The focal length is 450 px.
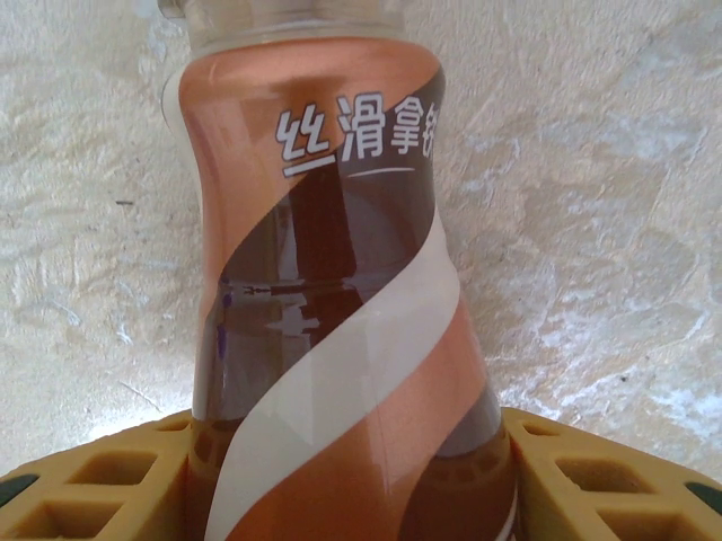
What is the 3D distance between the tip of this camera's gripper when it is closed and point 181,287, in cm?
5.0

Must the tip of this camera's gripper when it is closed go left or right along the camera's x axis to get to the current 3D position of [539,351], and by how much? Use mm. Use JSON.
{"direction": "right", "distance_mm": 43}

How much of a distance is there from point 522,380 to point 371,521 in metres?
0.07

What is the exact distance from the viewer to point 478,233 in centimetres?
9.6

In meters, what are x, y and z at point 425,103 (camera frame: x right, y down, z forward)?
(0.010, -0.024, 0.065)

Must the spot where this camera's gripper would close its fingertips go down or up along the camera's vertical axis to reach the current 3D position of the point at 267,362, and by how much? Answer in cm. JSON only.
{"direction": "up", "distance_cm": 2.1}

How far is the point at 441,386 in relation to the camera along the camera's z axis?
61mm

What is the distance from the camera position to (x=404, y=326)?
6.0cm

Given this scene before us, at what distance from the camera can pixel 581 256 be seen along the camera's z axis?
0.10 meters

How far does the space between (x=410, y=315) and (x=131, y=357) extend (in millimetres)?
77

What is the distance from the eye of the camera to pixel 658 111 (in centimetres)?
8.7

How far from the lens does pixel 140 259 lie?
9.6cm

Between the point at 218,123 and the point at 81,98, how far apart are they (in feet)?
0.14

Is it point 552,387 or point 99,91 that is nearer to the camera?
point 99,91

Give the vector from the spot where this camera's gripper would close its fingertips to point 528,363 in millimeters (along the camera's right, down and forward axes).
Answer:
(40, -11, 13)

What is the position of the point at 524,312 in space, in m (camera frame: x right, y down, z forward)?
(0.038, 0.010, 0.102)

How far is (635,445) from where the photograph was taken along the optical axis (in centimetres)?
11.6

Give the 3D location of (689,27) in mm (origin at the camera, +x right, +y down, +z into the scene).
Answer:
(62, -45, 82)

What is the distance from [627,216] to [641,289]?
0.059ft

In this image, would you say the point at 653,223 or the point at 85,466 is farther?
the point at 653,223

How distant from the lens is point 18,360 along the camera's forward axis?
105 millimetres

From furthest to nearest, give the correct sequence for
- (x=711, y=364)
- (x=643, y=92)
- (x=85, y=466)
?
(x=711, y=364) → (x=643, y=92) → (x=85, y=466)

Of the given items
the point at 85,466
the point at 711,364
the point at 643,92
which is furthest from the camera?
the point at 711,364

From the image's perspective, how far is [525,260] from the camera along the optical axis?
0.10 m

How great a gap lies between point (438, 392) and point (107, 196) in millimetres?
77

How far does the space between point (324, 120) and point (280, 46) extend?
1.1 cm

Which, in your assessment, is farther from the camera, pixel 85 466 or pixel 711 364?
pixel 711 364
